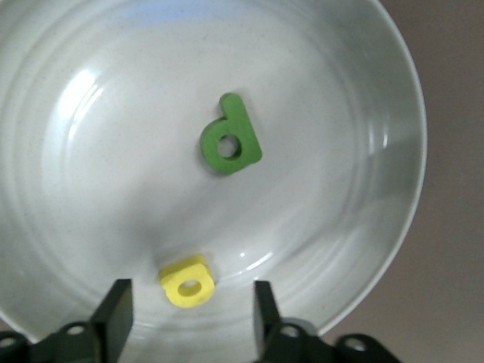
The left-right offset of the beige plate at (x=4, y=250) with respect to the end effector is 3 in left.
